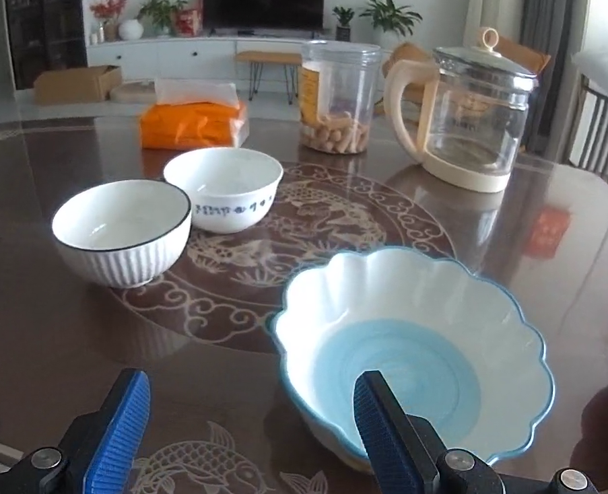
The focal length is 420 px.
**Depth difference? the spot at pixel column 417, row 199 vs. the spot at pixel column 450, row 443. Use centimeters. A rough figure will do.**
28 cm

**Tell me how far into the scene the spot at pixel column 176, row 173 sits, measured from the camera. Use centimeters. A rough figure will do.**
38 cm

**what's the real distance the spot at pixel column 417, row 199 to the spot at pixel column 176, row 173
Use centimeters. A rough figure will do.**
28 cm

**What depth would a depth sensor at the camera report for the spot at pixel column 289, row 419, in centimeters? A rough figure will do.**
23 cm

